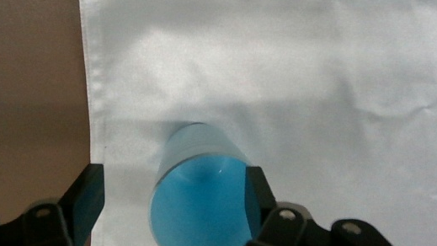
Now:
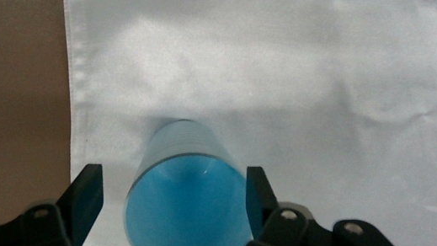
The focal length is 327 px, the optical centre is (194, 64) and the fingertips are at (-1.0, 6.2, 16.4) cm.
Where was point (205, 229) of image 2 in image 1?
[223, 226]
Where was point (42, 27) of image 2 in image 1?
[59, 42]
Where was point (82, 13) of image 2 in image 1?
[98, 27]
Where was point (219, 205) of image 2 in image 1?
[235, 202]
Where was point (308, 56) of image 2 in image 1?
[312, 57]
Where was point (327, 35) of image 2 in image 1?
[329, 37]
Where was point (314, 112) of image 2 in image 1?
[320, 110]
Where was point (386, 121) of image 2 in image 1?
[389, 116]
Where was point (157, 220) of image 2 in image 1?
[179, 220]
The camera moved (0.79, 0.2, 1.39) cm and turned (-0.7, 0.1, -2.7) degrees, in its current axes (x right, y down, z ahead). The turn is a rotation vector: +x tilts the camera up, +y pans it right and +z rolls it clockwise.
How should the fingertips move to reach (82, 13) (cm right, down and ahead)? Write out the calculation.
In image 1: (98, 27)
Lens distortion: small
Without the rotation = (98, 27) rotated by (0.7, -0.1, 2.7) degrees = (99, 18)
Parallax in x = 99 - 82 = 17 px
Pixels from centre = 99 - 194 = -95 px
Depth = (focal length * move right - pixels from centre * move ahead) / parallax = (327 * 0.79 - (-95) * 1.39) / 17 = (258.33 - (-132.05)) / 17 = 390.38 / 17 = 23.0 cm
Right of the camera = (x - centre x) * depth / focal length = (82 - 194) * 23.0 / 327 = -7.9 cm
Down from the camera = (y - centre y) * depth / focal length = (13 - 64) * 23.0 / 327 = -3.6 cm
Offset = (right, down, depth) - fingertips = (-7.9, -3.6, 23.0) - (-1.0, 6.2, 16.4) = (-6.9, -9.8, 6.6) cm
Is that point where the fingertips would close? no
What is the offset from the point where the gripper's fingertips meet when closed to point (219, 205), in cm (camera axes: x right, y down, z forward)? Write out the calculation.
In image 1: (235, 202)
Lens distortion: small
Without the rotation = (235, 202) rotated by (0.7, -0.1, 2.7) degrees = (228, 199)
Parallax in x = 228 - 219 = 9 px, too small to triangulate
Depth by eye: about 23.4 cm
Right of the camera = (x - centre x) * depth / focal length = (219 - 194) * 23.4 / 327 = 1.8 cm
Down from the camera = (y - centre y) * depth / focal length = (205 - 64) * 23.4 / 327 = 10.1 cm
Offset = (right, down, depth) - fingertips = (1.8, 10.1, 23.4) - (-1.0, 6.2, 16.4) = (2.8, 3.9, 7.0) cm
Is that point where the fingertips would close? no
